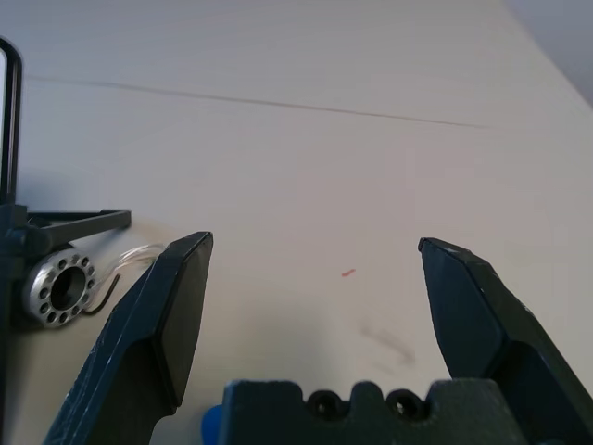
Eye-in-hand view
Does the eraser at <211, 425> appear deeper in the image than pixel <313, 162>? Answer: no
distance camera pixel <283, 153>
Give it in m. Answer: approximately 0.301 m
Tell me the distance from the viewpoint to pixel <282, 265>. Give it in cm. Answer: approximately 22.6 cm
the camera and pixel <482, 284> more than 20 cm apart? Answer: no
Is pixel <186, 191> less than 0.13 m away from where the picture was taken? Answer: no
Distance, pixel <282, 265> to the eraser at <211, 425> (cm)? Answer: approximately 9.7 cm
